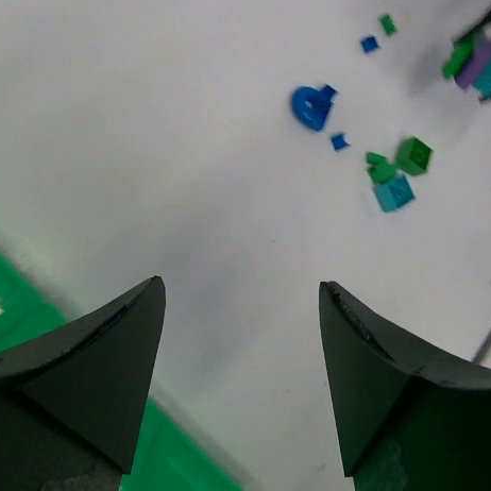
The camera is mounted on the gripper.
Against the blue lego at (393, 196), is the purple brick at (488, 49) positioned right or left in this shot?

right

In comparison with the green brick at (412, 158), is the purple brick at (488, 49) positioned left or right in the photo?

right

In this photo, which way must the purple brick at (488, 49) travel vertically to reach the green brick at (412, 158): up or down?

down

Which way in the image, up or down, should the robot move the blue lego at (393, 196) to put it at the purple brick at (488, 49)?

up

